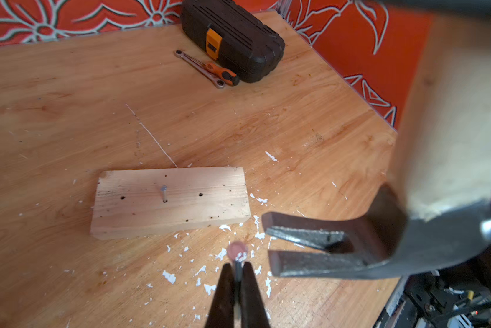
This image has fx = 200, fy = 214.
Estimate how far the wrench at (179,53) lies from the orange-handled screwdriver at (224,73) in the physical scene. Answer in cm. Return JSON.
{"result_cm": 12.2}
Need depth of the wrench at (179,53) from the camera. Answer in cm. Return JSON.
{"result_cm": 47.1}
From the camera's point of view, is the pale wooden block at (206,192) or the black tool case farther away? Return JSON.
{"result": "black tool case"}
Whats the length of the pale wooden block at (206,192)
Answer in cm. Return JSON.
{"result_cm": 20.2}
